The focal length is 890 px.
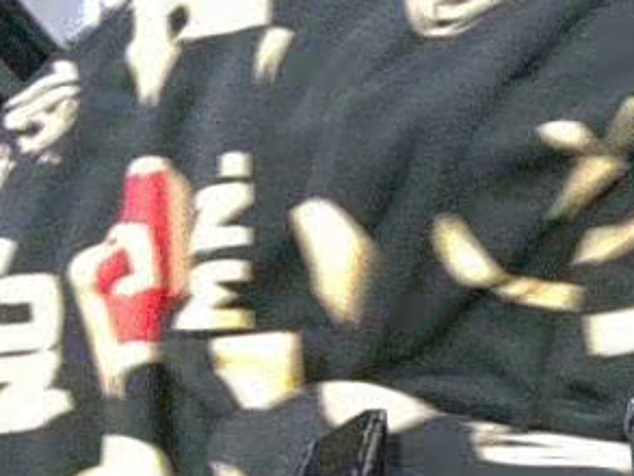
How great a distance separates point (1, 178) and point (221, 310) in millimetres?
113

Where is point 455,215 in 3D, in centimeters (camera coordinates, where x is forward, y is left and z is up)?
(15.4, -2.4, 0.4)

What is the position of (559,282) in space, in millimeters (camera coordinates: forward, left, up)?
(151, -42, -8)

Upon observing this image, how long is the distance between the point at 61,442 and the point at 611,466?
12.5 centimetres

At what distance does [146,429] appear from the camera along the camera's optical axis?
0.179 meters

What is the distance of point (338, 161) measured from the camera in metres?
0.165

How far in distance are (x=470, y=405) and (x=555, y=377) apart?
0.55 inches

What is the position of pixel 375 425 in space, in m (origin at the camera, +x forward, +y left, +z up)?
(0.108, -0.007, -0.023)

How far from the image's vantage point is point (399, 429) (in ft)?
0.423

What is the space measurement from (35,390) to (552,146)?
0.127 meters

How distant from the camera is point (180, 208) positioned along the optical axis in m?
0.200

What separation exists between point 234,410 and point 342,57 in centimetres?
7.5

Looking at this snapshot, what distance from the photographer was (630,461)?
4.41 inches

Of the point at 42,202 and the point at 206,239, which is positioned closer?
the point at 206,239

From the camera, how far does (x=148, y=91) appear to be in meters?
0.222

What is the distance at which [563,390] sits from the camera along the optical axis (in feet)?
0.432

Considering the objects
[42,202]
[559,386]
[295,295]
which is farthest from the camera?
[42,202]

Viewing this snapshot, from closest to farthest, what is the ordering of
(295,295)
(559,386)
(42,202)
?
(559,386) → (295,295) → (42,202)

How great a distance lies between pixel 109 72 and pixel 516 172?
0.131m

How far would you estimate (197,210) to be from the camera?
7.64 inches

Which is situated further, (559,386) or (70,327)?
(70,327)

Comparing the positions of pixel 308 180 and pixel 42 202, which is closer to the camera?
pixel 308 180

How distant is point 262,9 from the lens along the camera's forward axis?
21.2 centimetres
